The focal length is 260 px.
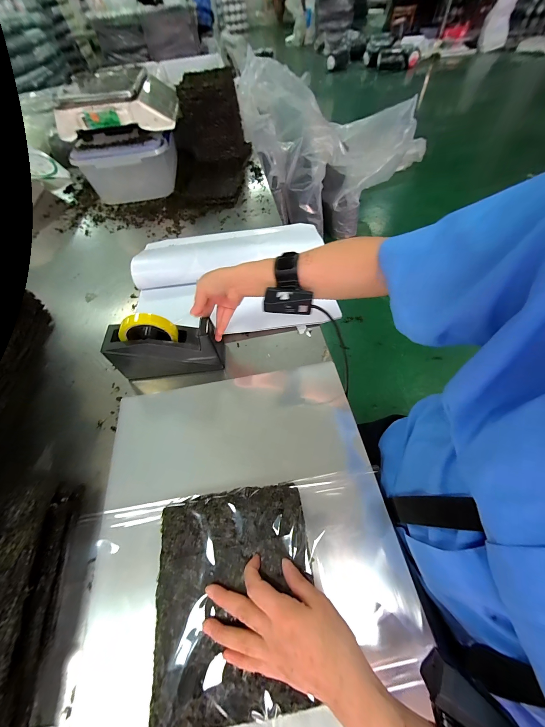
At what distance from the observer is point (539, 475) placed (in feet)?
0.57

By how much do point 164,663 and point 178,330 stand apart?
1.441 ft

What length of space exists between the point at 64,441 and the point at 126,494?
0.17 meters

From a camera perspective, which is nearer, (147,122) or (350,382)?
(147,122)

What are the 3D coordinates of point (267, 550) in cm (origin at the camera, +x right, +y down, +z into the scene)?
(-0.7, 22.9, 31.8)

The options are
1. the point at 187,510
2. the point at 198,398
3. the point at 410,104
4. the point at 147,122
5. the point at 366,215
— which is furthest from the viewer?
the point at 366,215

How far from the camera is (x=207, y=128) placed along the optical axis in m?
0.91

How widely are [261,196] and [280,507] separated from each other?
939 mm

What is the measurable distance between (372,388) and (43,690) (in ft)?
3.75

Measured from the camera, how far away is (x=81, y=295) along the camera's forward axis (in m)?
0.67

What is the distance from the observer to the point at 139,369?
20.43 inches

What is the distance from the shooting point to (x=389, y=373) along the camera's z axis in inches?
47.14

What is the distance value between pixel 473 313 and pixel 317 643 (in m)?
0.33

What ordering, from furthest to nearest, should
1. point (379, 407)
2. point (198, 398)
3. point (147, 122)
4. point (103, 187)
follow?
point (379, 407) → point (103, 187) → point (147, 122) → point (198, 398)

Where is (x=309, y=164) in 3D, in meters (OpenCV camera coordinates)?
(0.178, -0.967, 1.262)

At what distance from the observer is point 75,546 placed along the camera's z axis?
0.37m

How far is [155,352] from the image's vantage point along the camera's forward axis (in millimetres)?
472

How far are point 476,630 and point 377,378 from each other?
3.298 ft

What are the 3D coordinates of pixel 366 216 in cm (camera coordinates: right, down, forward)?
(65.3, -101.8, 180.0)

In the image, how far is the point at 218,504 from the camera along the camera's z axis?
347 millimetres

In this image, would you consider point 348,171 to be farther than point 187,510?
Yes

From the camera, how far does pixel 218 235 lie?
71.1 centimetres
